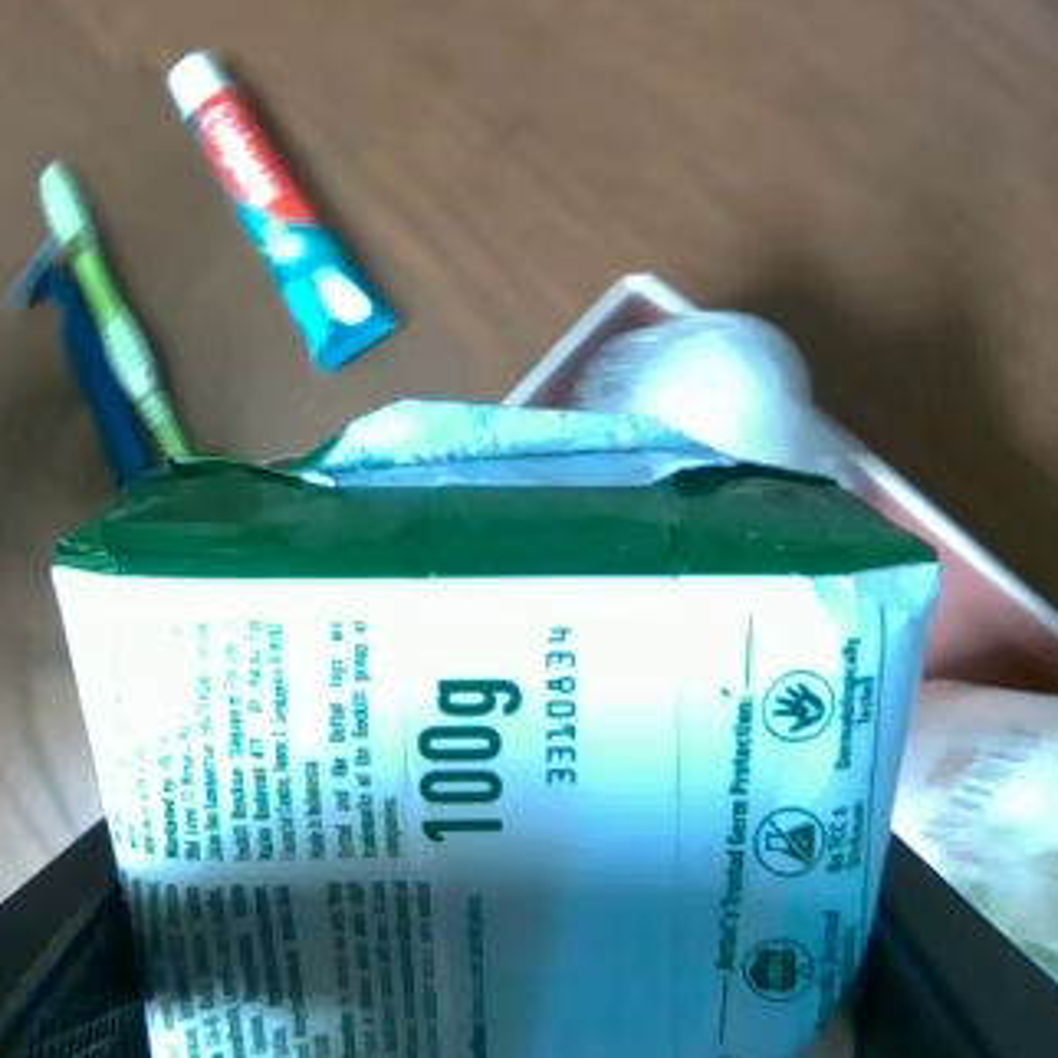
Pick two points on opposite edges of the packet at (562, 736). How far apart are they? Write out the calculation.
True size ≈ 5.1 cm
Endpoints: (93, 736), (905, 736)
Size in the image = 905 - 93 = 812 px
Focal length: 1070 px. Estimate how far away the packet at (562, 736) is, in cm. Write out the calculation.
Depth = focal length × true size / size in the image = 1070 × 5.1 / 812 = 6.7 cm
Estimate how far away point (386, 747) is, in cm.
6.6
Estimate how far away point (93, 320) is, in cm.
44.2
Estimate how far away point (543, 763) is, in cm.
6.7
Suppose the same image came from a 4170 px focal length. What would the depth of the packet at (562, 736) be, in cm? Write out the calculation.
Depth = focal length × true size / size in the image = 4170 × 5.1 / 812 = 26.2 cm
